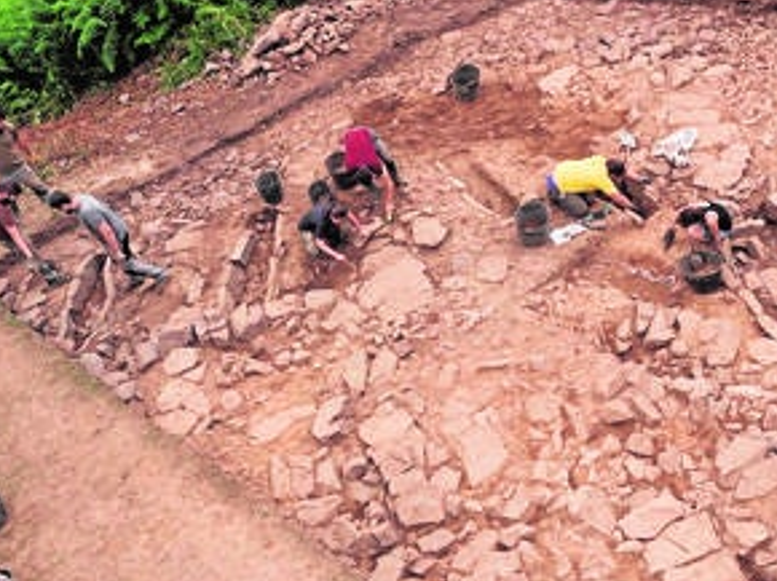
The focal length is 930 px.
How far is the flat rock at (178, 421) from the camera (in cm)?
767.6
